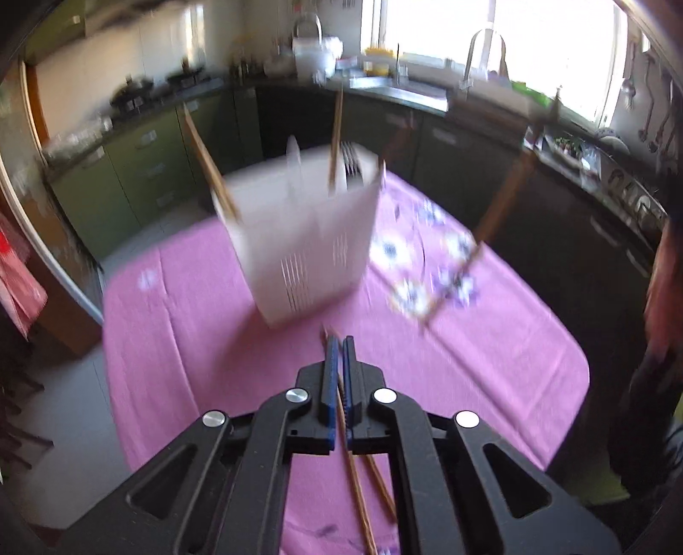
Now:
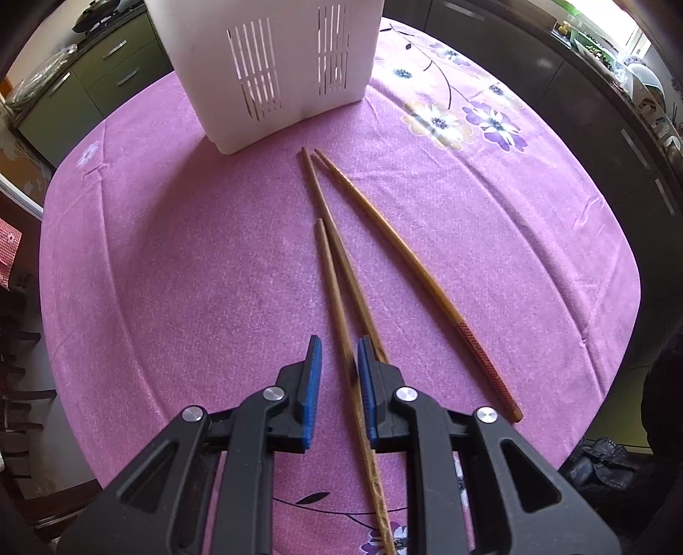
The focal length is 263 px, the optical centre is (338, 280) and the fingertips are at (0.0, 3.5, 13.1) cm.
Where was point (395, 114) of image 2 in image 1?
[382, 295]
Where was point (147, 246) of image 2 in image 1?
[222, 381]
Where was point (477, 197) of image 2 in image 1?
[431, 353]
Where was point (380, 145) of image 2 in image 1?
[371, 321]
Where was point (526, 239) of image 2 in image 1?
[466, 375]
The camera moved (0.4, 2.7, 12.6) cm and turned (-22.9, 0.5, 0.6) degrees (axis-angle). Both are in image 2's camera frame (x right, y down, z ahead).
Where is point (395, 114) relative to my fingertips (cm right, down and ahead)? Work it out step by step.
Match in image 1: (382, 295)
Lens distortion: too large to triangulate
Depth ≈ 18.4 cm
Right of the camera ≈ 4.8 cm
Down from the camera ≈ -13.9 cm
From the fingertips = (right, down, depth) − fingertips = (4.8, -13.9, 18.4) − (0.0, 3.5, 13.1) = (4.8, -17.4, 5.3) cm
Between the fingers? no
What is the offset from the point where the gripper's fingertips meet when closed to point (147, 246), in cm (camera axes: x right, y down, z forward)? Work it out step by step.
Match in image 1: (222, 381)
Lens distortion: too large to triangulate
Depth ≈ 14.7 cm
Right of the camera ≈ -13.3 cm
Down from the camera ≈ -2.3 cm
From the fingertips = (right, down, depth) − fingertips = (-13.3, -2.3, 14.7) − (0.0, 3.5, 13.1) = (-13.3, -5.8, 1.6) cm
Between the fingers? no
